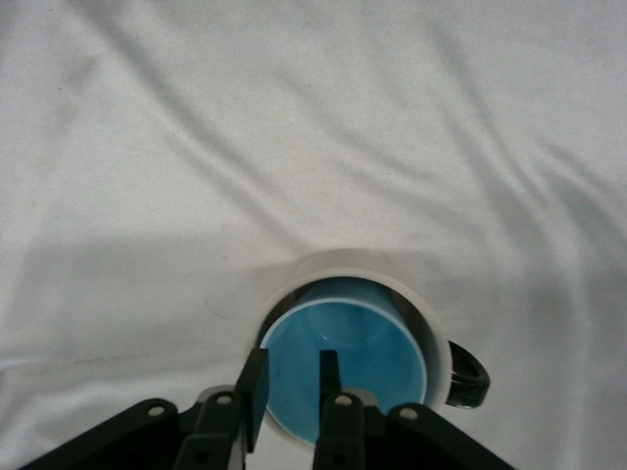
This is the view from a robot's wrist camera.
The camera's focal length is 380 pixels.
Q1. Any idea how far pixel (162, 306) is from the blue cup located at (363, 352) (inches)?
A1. It comes to 5.6in.

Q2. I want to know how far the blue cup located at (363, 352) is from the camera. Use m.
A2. 0.237m or so.

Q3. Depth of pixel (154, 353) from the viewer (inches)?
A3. Somewhere near 10.5in.

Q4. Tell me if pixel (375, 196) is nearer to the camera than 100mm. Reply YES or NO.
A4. NO

